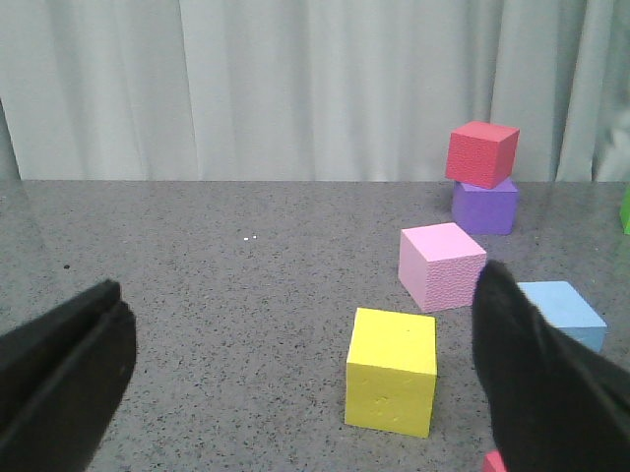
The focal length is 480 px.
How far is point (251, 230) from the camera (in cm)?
61.7
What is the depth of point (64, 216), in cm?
65.9
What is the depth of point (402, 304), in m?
0.477
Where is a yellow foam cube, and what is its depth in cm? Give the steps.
Pixel: (392, 354)
Endpoints: (383, 430), (398, 313)
Apparent size = √((398 - 383)² + (430 - 313)²) = 118 px
True size ≈ 8.3 cm
Depth = focal length × true size / apparent size = 480 × 8.3 / 118 = 33.8 cm
